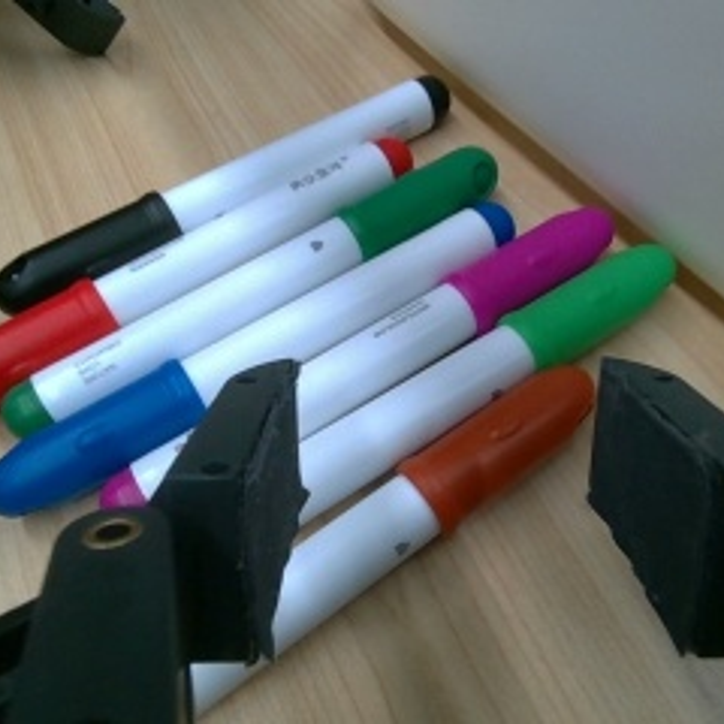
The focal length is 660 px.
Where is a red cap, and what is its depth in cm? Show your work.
Position in the image: (484, 457)
Edge pixels: (483, 410), (526, 468)
Apparent size = √((526 − 483)² + (468 − 410)²) = 72 px
True size ≈ 1.5 cm
Depth = focal length × true size ÷ apparent size = 660 × 1.5 ÷ 72 = 13.8 cm
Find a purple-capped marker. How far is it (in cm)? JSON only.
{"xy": [502, 282], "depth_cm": 15.6}
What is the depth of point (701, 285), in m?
0.17
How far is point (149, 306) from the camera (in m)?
0.15
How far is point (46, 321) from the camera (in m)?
0.15
